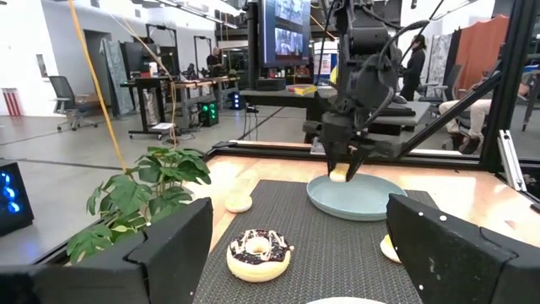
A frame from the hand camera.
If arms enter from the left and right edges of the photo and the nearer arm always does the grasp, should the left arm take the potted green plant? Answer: yes
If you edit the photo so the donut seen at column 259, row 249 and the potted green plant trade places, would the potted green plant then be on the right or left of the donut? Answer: right
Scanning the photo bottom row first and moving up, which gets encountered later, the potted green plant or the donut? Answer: the potted green plant
